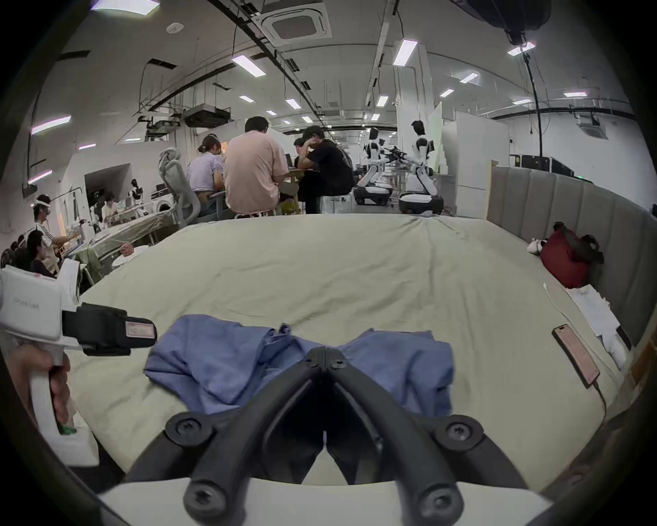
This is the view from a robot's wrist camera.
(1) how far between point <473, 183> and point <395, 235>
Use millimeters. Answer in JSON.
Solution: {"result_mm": 2696}
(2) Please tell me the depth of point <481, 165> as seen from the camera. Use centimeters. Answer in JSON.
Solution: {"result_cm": 202.3}
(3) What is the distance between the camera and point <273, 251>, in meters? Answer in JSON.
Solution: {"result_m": 0.594}
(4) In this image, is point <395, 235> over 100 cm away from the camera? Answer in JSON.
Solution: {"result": false}
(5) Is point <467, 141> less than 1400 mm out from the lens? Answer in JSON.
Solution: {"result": false}
